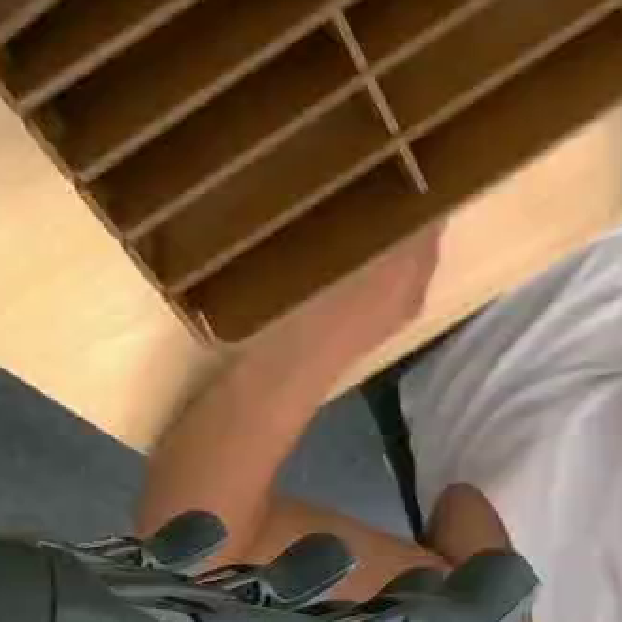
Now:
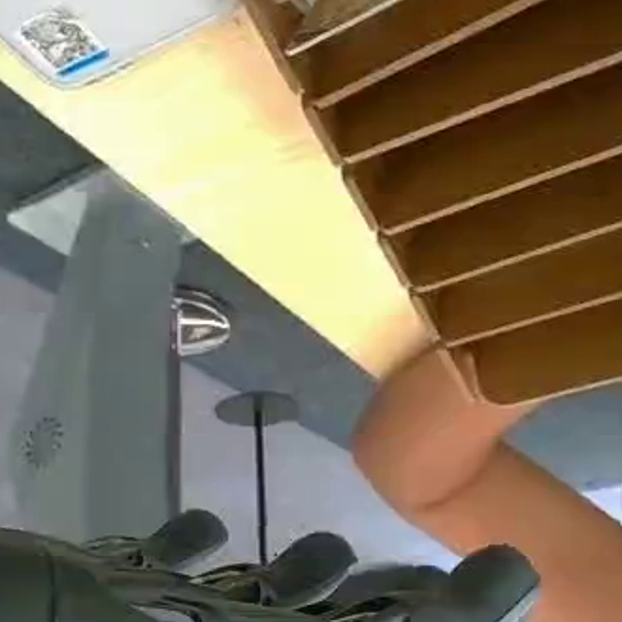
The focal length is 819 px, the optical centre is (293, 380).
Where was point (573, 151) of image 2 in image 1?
[226, 60]
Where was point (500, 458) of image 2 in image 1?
[280, 506]
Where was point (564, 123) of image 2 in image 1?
[212, 43]
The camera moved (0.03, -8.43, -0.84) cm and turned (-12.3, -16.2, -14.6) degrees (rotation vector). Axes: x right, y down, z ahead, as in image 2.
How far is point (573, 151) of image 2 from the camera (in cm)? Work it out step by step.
Match in image 1: (226, 60)
Lens distortion: small
With the camera's turn undone = (226, 60) rotated by (12.3, 16.2, 14.6) degrees = (587, -156)
Disparity in y = -156 - 151 = -307 px
Pixels from centre = -156 - 380 = -536 px
Depth = (focal length · move down - pixels from centre · move ahead) / disparity = (819 · (-8.43) - (-536) · (-0.84)) / (-307) = (-6904.17 - 450.24) / (-307) = -7354.41 / (-307) = 24.0 cm
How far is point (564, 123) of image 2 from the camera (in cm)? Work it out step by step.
Match in image 1: (212, 43)
Lens distortion: small
With the camera's turn undone = (212, 43) rotated by (12.3, 16.2, 14.6) degrees = (576, -179)
Disparity in y = -179 - 123 = -302 px
Pixels from centre = -179 - 380 = -559 px
Depth = (focal length · move down - pixels from centre · move ahead) / disparity = (819 · (-8.43) - (-559) · (-0.84)) / (-302) = (-6904.17 - 469.56) / (-302) = -7373.73 / (-302) = 24.4 cm
